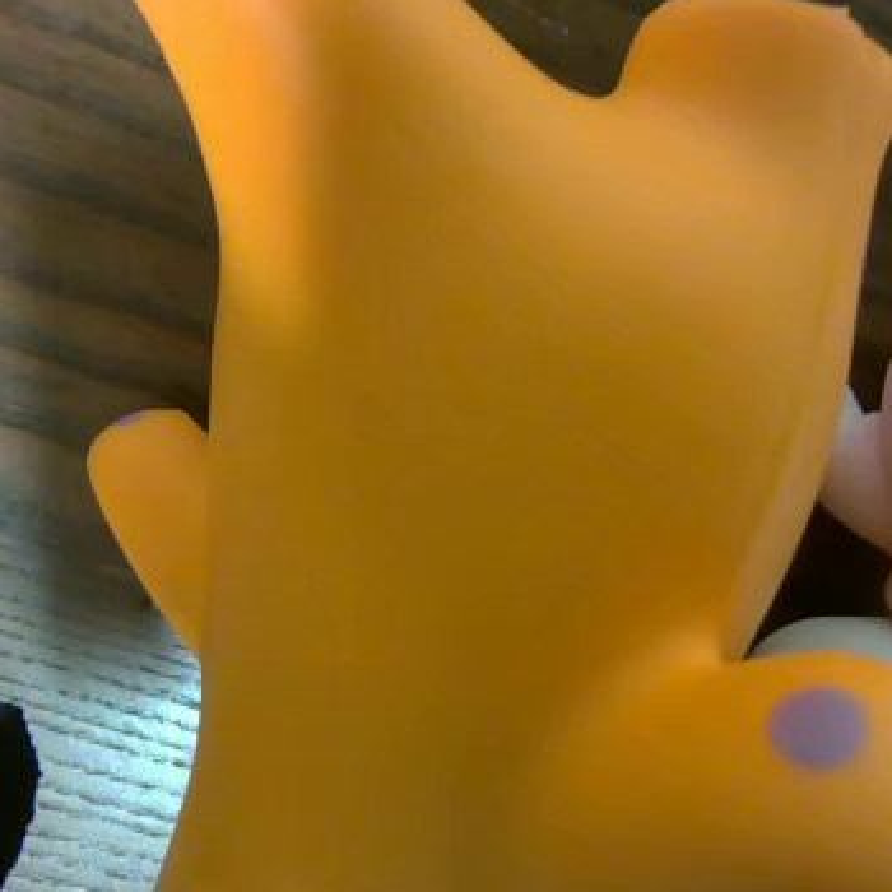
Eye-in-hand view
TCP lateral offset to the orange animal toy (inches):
right by 0.2
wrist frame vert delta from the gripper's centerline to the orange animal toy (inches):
up by 1.3
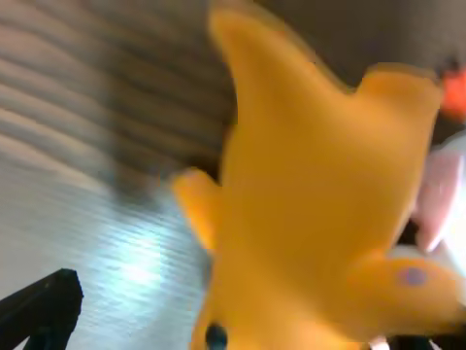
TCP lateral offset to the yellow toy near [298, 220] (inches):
right by 1.0
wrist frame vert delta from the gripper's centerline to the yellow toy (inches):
up by 0.5
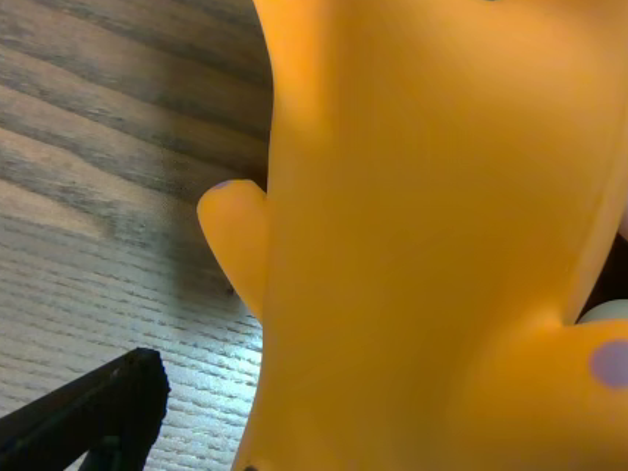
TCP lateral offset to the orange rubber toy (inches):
right by 0.2
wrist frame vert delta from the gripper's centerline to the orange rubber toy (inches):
up by 1.3
